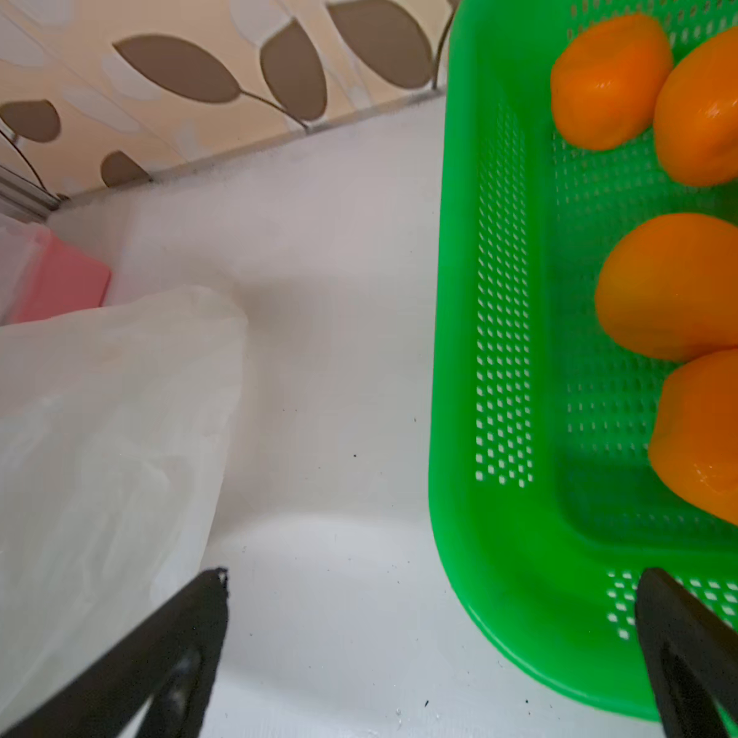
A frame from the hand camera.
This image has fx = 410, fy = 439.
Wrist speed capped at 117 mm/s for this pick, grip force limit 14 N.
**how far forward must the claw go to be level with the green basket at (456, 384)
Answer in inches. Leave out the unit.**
4.2

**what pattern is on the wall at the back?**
It has a leaf pattern, with brown and pale leaves on thin dark stems.

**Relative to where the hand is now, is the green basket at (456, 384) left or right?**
right

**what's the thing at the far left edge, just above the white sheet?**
It's a pink object, partly out of frame, that looks like a plastic container.

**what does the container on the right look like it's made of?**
It looks like moulded plastic.

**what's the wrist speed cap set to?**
117 mm/s

